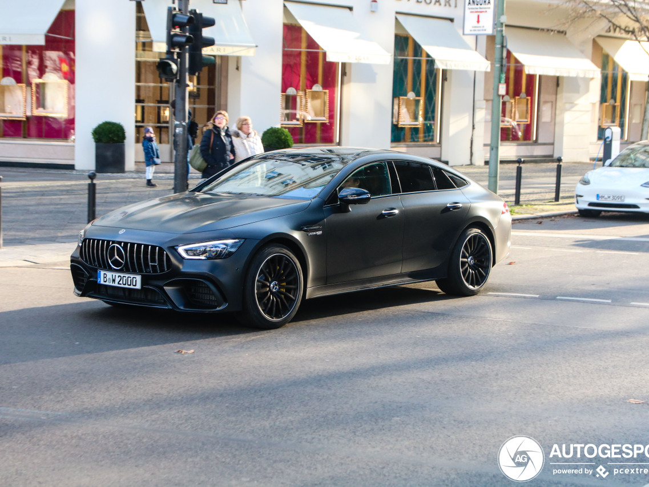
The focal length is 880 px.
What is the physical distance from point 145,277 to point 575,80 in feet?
88.9

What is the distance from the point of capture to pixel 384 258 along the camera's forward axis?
26.4 feet

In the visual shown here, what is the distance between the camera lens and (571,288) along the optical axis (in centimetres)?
958

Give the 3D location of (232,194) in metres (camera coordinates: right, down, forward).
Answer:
(-0.84, -0.45, 7.97)

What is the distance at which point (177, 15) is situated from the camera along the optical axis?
12367mm

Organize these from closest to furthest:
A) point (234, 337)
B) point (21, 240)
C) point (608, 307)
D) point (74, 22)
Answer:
point (234, 337) → point (608, 307) → point (21, 240) → point (74, 22)

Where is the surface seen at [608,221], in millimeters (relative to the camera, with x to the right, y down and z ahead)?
(5325, -406, 16525)

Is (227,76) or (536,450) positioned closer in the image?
(536,450)

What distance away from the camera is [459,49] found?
26.1 metres

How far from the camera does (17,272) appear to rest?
9845 millimetres

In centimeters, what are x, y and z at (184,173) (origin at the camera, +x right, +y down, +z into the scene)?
(-203, -101, 1272)

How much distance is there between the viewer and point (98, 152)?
69.1 feet

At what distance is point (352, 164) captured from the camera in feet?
26.3

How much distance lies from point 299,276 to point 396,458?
308 cm

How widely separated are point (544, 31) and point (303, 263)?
25.2m

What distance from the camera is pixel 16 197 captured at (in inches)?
642

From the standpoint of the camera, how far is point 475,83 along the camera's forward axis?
27485 mm

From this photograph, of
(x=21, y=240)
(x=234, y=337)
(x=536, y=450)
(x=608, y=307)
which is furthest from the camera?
(x=21, y=240)

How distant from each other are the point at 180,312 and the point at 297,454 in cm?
335

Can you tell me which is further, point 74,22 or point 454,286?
point 74,22

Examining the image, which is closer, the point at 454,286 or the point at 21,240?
the point at 454,286

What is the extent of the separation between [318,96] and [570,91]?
11.2 meters

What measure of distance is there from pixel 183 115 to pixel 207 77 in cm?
1107
